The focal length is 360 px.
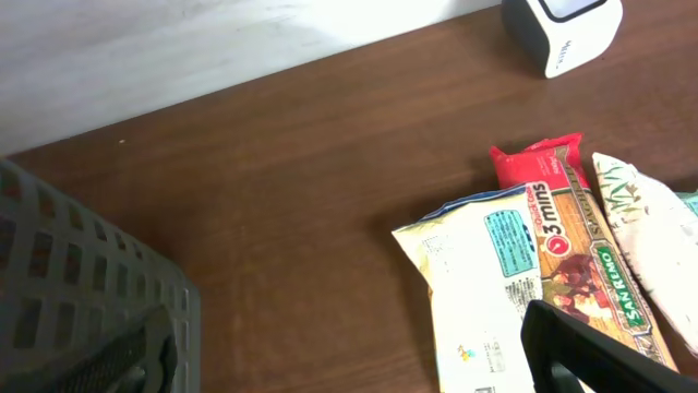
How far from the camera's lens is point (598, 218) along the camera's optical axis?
0.325 m

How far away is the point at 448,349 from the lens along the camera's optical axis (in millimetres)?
317

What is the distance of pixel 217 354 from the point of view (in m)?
0.374

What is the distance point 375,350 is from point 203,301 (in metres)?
0.200

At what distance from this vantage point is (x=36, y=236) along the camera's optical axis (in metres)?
0.197

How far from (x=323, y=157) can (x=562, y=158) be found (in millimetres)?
263

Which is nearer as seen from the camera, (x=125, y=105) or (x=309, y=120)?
(x=309, y=120)

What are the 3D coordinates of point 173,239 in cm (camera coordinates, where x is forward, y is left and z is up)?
(43.8, 21.8, -5.3)

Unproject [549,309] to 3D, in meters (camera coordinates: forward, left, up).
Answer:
(0.085, -0.048, -0.027)

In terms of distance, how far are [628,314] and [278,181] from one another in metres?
0.374

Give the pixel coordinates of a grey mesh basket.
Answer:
(75, 285)

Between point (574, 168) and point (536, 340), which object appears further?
point (574, 168)

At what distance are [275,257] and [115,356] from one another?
337 millimetres

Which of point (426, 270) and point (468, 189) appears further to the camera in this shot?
point (468, 189)

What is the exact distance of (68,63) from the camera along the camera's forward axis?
44.1 cm

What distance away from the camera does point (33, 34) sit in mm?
402

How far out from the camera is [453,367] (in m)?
0.314

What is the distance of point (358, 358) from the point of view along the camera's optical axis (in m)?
0.348
